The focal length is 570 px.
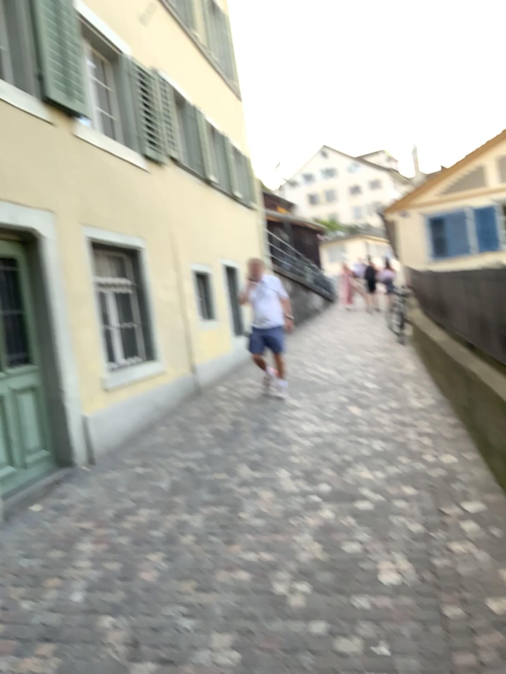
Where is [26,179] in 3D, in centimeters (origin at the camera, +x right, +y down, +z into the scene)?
(-197, -135, 491)

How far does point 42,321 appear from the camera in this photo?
489 cm

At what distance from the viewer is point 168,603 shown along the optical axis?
8.94 ft

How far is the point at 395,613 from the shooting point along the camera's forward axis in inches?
96.2

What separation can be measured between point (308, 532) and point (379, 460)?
122 cm

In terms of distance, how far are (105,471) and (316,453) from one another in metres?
1.82

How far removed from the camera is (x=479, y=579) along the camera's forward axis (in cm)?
260

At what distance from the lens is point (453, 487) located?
3.64 m

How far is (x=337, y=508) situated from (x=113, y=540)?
142cm

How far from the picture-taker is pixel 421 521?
3.25 m

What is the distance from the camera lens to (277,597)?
2.66m

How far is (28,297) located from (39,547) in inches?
84.7

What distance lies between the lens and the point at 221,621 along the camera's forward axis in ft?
8.26

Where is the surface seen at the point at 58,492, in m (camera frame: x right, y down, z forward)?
(-1.54, 1.24, 4.45)

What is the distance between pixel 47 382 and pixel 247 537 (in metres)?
2.46

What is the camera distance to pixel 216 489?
421 cm

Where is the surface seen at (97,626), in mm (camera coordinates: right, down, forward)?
(-719, 1341, 2604)
